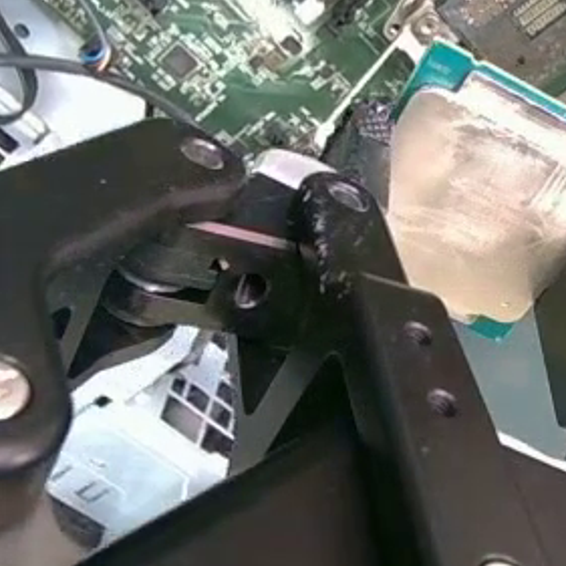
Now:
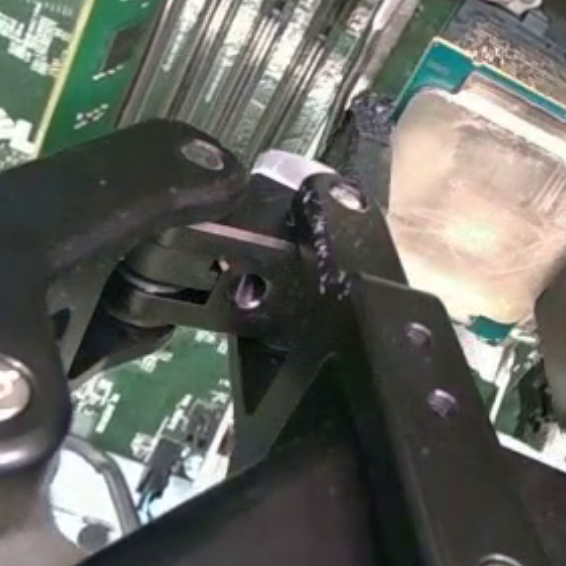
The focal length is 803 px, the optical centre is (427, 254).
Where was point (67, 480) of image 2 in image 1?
hidden
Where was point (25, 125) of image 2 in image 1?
out of view
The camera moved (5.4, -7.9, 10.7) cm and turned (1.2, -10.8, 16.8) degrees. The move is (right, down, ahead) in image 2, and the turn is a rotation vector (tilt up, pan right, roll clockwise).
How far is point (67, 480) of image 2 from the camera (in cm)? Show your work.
Match in image 1: hidden, so can't triangulate
Estimated depth ≈ 26.5 cm
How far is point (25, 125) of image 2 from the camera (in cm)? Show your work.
Match in image 1: out of view, so can't triangulate
Estimated depth ≈ 17.8 cm
